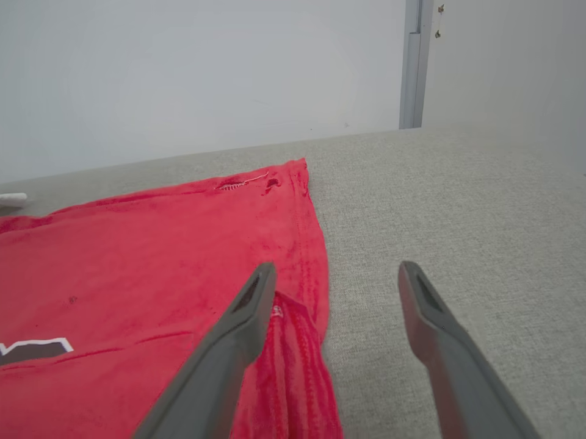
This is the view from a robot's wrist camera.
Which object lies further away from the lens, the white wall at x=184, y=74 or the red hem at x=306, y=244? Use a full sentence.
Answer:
Out of the white wall at x=184, y=74 and the red hem at x=306, y=244, the one further from the camera is the white wall.
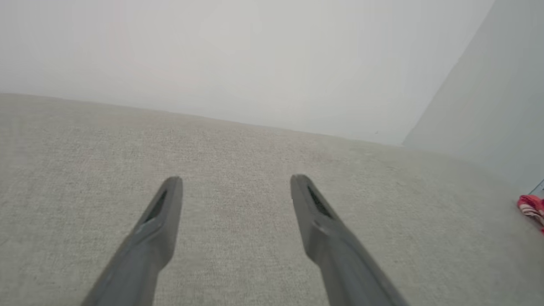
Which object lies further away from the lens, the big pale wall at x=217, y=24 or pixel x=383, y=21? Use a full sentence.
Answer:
Out of the big pale wall at x=217, y=24 and pixel x=383, y=21, the one further from the camera is pixel x=383, y=21.
